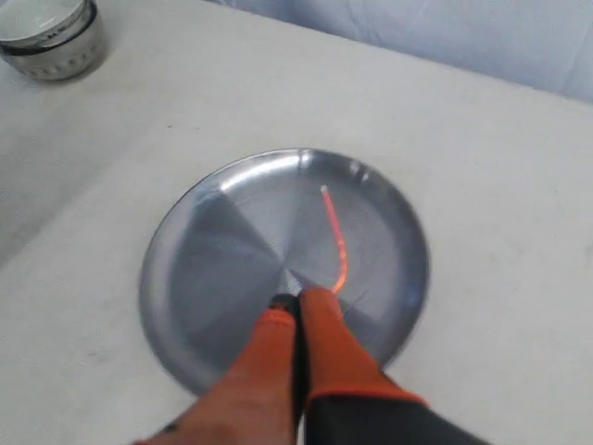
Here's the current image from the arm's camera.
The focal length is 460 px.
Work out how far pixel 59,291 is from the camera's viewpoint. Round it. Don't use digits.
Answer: seventeen inches
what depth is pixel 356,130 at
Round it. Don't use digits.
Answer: twenty inches
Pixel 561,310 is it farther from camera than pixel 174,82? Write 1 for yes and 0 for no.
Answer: 0
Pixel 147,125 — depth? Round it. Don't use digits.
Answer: twenty-one inches
